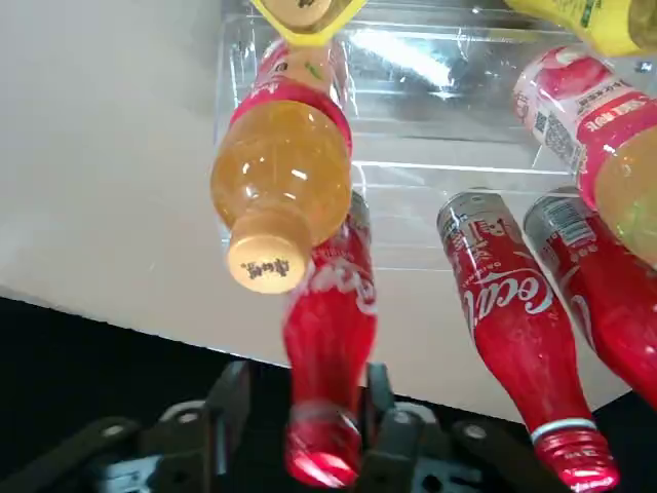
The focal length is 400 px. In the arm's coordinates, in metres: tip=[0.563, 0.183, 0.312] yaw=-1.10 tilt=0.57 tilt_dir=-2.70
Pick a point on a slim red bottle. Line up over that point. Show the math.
Slim red bottle: at (330, 329)
Spot straight below the gripper: (309, 381)
Offset right in the picture ≈ 0.007 m
Offset up in the picture ≈ 0.014 m
Picture right, in the arm's axes = (cos(yaw), sin(yaw)) = (cos(-1.10), sin(-1.10)) = (0.454, -0.891)
Picture up, in the arm's axes = (-sin(yaw), cos(yaw)) = (0.891, 0.454)
Move = offset right × picture right + offset up × picture up = 0.007 × (0.454, -0.891) + 0.014 × (0.891, 0.454) = (0.016, 0.000) m
Target = tip + move = (0.563, 0.183) + (0.016, 0.000) = (0.579, 0.183) m
Length of the move = √(0.016² + 0.000²) = 0.016 m
Lined up before moving (within 0.02 m)? 0.016 < 0.02, so yes
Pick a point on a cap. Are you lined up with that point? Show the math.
Cap: at (270, 245)
Spot straight below the gripper: (309, 381)
Offset right in the picture ≈ -0.013 m
Offset up in the picture ≈ 0.052 m
Picture right, in the arm's axes = (cos(yaw), sin(yaw)) = (cos(-1.10), sin(-1.10)) = (0.454, -0.891)
Picture up, in the arm's axes = (-sin(yaw), cos(yaw)) = (0.891, 0.454)
Move = offset right × picture right + offset up × picture up = -0.013 × (0.454, -0.891) + 0.052 × (0.891, 0.454) = (0.040, 0.035) m
Target = tip + move = (0.563, 0.183) + (0.040, 0.035) = (0.603, 0.218) m
Length of the move = √(0.040² + 0.035²) = 0.053 m
Lined up (within 0.02 m)? 0.053 ≥ 0.02, so no
